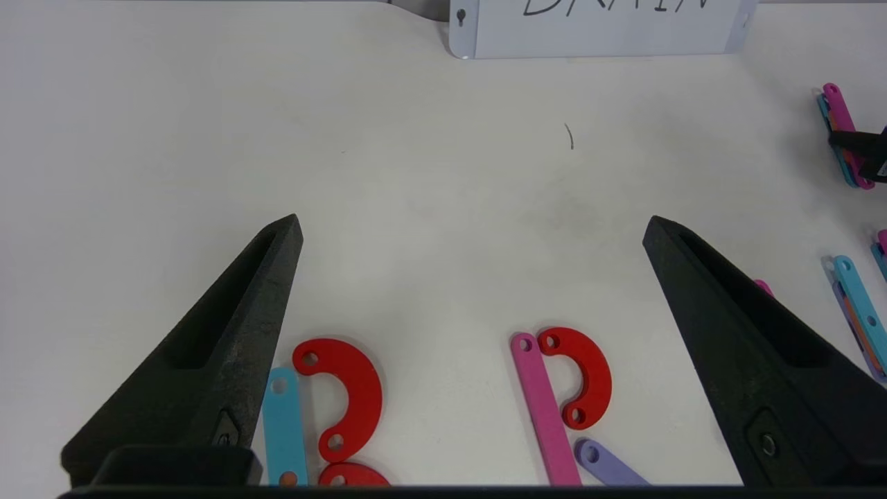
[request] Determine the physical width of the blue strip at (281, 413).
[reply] 20 mm
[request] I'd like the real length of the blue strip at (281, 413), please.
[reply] 55 mm
